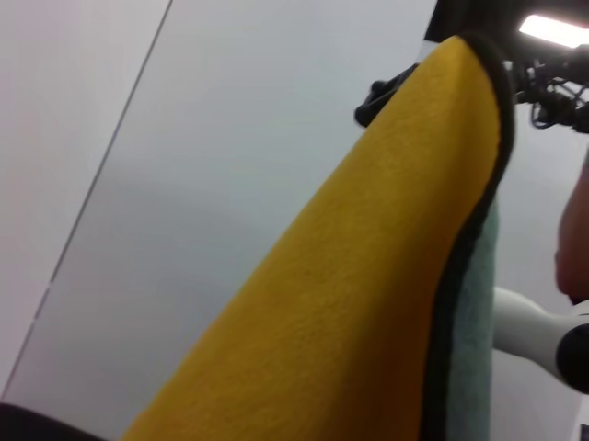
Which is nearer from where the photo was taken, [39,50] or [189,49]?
[39,50]

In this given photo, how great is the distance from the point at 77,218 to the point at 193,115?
0.732 ft

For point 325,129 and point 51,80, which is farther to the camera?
point 325,129

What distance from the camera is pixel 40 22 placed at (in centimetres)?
62.2

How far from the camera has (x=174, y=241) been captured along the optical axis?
31.91 inches

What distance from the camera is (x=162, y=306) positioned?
0.799 meters

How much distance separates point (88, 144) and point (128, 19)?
179 millimetres

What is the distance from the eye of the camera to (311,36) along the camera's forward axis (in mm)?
858

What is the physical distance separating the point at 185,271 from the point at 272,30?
15.22 inches

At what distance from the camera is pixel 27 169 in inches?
26.45

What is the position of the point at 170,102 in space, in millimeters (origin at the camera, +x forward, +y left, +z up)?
(833, 174, 179)

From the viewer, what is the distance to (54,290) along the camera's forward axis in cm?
78.8

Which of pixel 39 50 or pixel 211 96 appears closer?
pixel 39 50

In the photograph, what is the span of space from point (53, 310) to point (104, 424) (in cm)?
17.3

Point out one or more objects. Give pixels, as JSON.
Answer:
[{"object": "white arm segment", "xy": [539, 335]}]

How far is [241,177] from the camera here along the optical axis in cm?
82.7

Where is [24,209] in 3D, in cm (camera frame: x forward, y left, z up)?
(68.9, 32.1, 1.6)

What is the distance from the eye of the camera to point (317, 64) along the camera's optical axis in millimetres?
853
